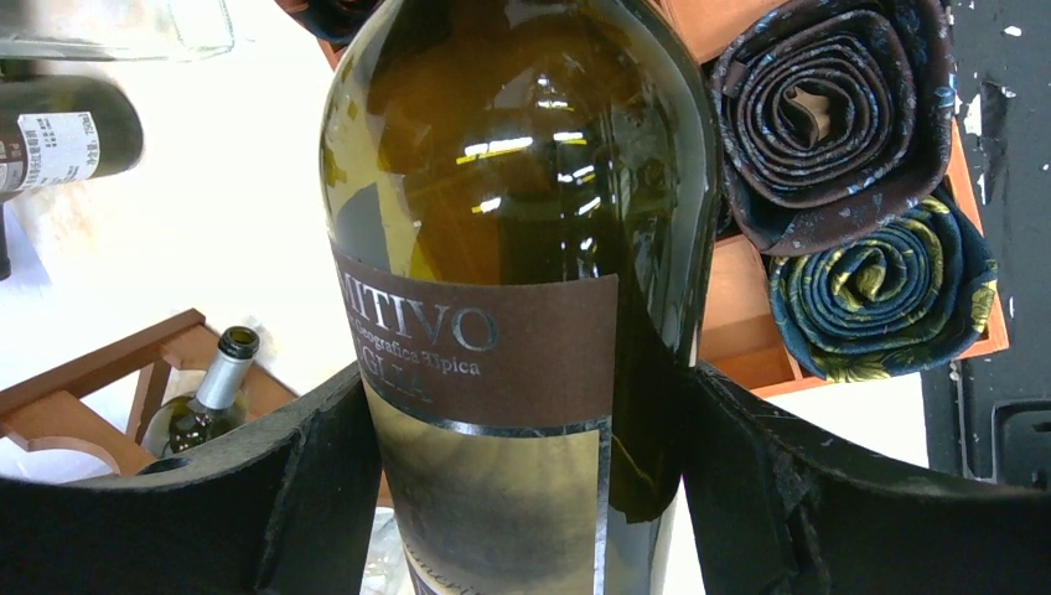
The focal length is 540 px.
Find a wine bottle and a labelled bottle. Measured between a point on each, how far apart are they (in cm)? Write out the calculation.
Wine bottle: pixel (519, 155), depth: about 7.2 cm
Labelled bottle: pixel (71, 127), depth: about 36.6 cm
Offset across the image: about 33.3 cm
Depth offset = 36.6 - 7.2 = 29.4 cm
Total distance = sqrt(offset across the image^2 + depth offset^2) = sqrt(33.3^2 + 29.4^2) = 44.4 cm
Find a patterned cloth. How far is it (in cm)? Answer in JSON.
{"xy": [881, 303], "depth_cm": 26.0}
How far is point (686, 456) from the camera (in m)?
0.12
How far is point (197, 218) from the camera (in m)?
0.43
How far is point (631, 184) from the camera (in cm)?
7.5
